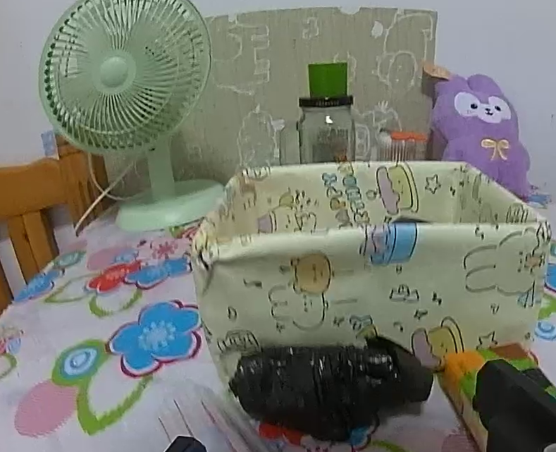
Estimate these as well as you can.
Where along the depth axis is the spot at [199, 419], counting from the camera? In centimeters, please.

20.4 cm

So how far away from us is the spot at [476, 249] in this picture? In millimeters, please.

205 mm

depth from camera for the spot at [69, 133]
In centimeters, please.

49.2 cm

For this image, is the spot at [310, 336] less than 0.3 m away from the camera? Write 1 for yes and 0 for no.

1

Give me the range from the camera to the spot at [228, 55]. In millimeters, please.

660 mm

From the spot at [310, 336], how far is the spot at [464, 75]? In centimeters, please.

59.6 cm

